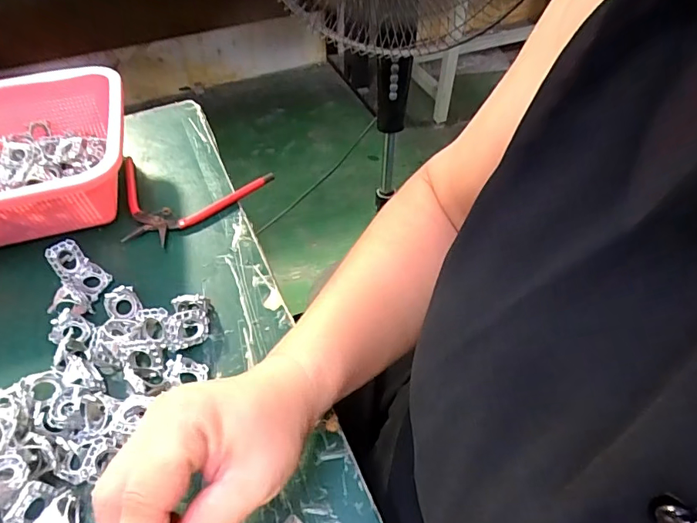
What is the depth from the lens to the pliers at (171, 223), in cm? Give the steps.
Edges: (123, 162), (274, 179)
Physical size across the view ≈ 14.8 cm
Size in the image = sqrt((274 - 123)^2 + (179 - 162)^2) = 152 px
Focal length ≈ 480 px
Depth = focal length * physical size / size in the image = 480 * 14.8 / 152 = 46.7 cm
